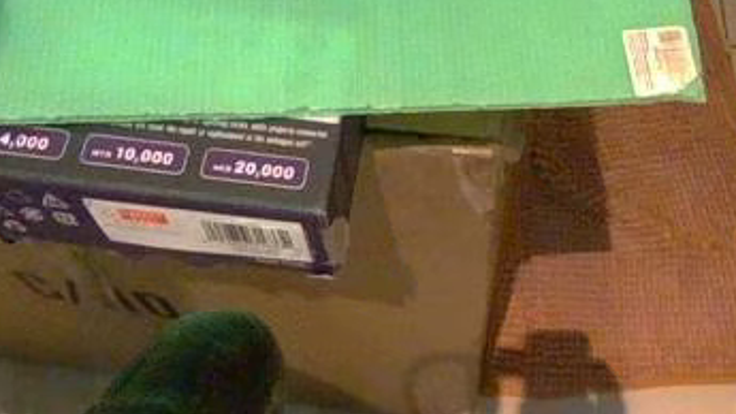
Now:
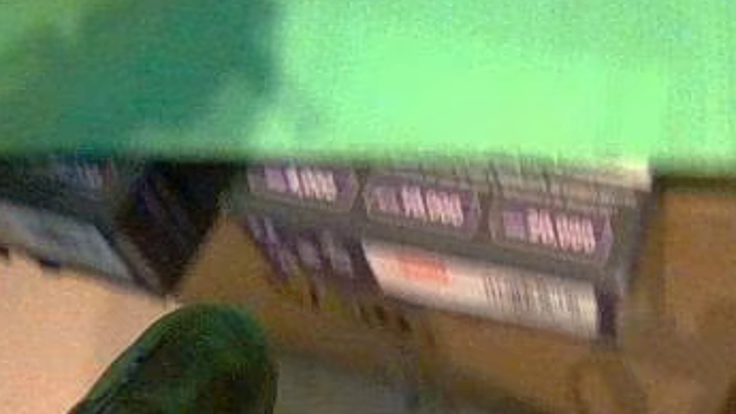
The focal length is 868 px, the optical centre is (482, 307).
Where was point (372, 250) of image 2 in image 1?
[92, 203]
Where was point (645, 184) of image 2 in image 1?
[333, 120]
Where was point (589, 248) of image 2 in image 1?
[289, 175]
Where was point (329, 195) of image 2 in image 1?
[40, 145]
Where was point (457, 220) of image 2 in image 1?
[167, 161]
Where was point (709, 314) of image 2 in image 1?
[438, 257]
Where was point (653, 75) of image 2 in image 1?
[335, 29]
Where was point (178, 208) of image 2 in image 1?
out of view
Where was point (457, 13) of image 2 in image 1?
out of view
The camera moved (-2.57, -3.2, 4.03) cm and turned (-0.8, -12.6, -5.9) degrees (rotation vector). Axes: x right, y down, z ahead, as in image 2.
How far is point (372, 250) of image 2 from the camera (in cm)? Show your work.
Same point in image 1: (92, 203)
Lens distortion: small
Corrected for the turn = (92, 203) rotated by (0.8, 12.6, 5.9) degrees = (315, 171)
Disparity in y = 171 − 250 = -79 px
Pixels from centre = 171 − 307 = -136 px
Depth = (focal length × move down − pixels from centre × move ahead) / disparity = (868 × (-3.2) − (-136) × 4.03) / (-79) = (-2777.6 − (-548.08)) / (-79) = -2229.52 / (-79) = 28.2 cm
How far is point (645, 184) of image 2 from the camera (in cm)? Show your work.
Same point in image 1: (333, 120)
Lens distortion: small
Corrected for the turn = (333, 120) rotated by (0.8, 12.6, 5.9) degrees = (545, 105)
Disparity in x = 545 − 645 = -100 px
Pixels from centre = 545 − 482 = 63 px
Depth = (focal length × move right − pixels from centre × move ahead) / disparity = (868 × (-2.57) − 63 × 4.03) / (-100) = (-2230.76 − 253.89) / (-100) = -2484.65 / (-100) = 24.8 cm
